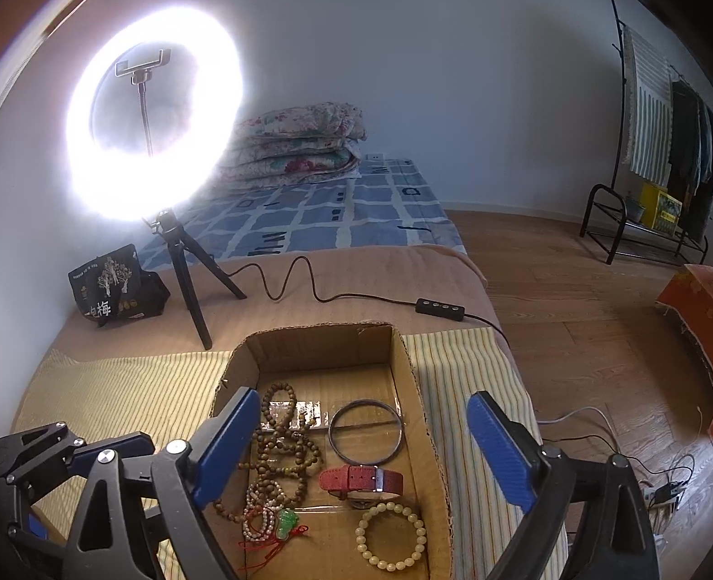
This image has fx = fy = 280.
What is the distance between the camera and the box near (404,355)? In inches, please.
about 10.0 inches
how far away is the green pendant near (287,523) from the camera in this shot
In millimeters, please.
about 169 millimeters
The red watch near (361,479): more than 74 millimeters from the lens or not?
yes
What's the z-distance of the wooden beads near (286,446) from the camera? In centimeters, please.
about 23.0 centimeters
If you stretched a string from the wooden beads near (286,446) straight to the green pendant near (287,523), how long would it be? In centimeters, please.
about 7.8 centimeters
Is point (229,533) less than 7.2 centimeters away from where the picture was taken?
no
